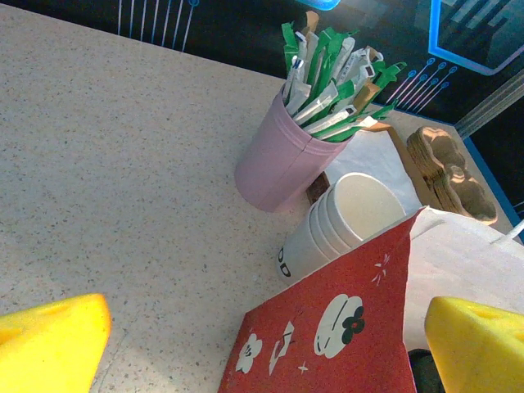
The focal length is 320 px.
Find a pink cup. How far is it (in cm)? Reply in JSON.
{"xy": [282, 160], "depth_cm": 37.7}
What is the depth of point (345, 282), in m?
0.204
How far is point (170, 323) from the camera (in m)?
0.334
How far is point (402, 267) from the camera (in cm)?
15.2
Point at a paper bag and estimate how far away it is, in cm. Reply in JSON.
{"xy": [326, 335], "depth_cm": 18.8}
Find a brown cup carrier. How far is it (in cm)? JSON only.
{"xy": [453, 178], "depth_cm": 58.3}
